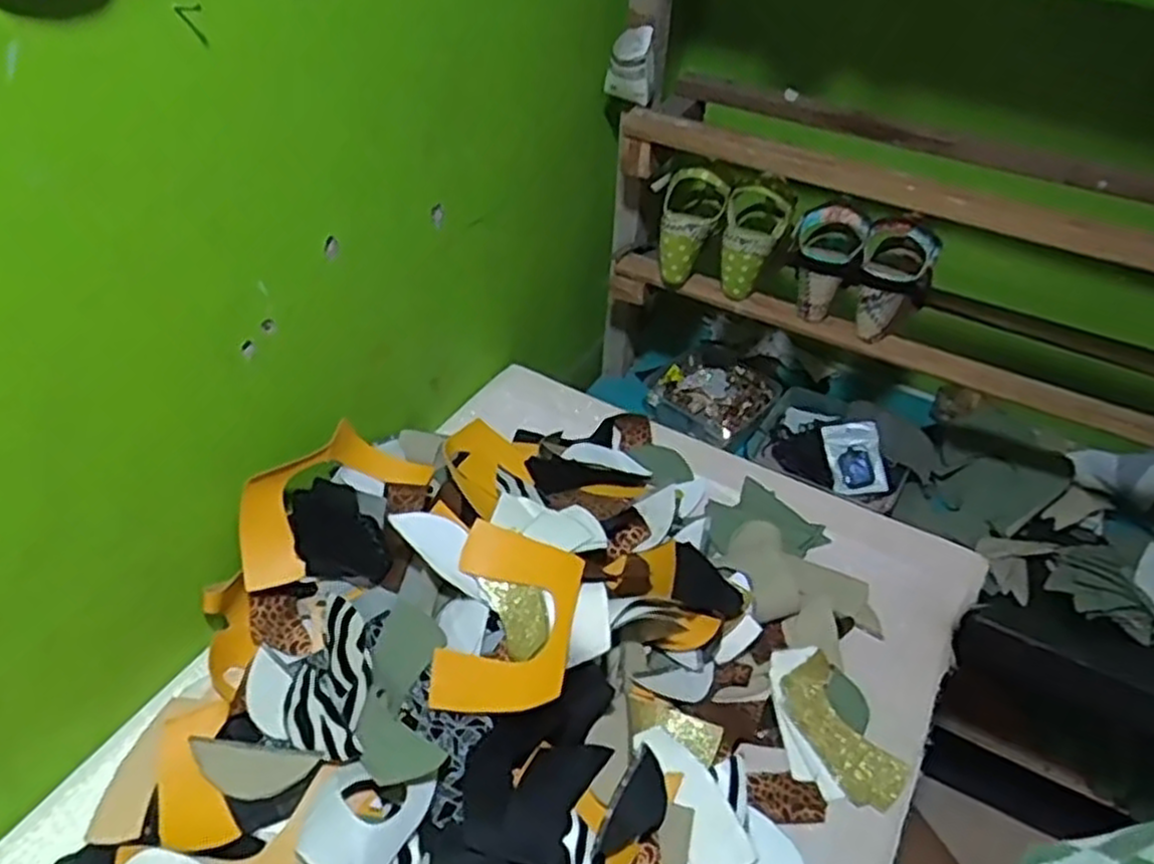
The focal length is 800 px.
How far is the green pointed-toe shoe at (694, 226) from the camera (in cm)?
102.7
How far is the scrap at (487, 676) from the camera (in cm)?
67.2
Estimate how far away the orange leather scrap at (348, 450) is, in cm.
76.3
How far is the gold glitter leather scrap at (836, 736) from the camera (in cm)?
71.8
